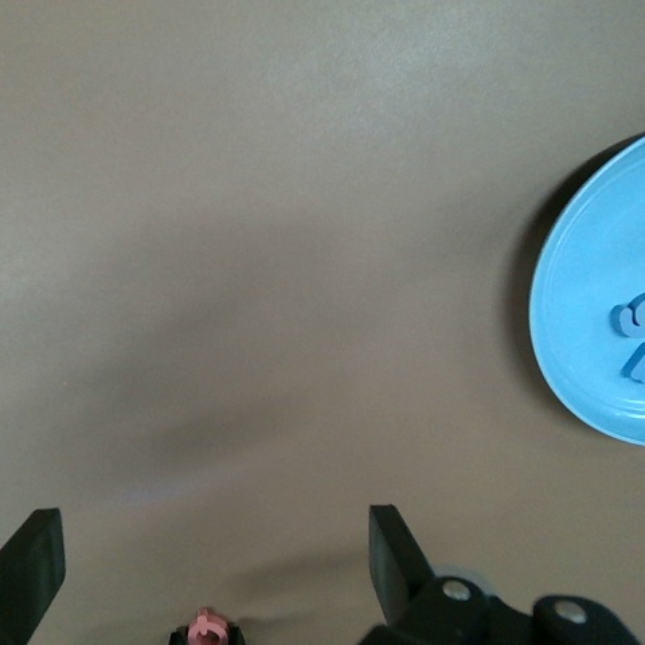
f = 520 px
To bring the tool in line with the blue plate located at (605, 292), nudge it right.
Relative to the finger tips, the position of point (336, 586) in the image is lower.
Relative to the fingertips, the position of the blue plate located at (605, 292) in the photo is higher.
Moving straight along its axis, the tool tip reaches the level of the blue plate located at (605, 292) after 156 millimetres.
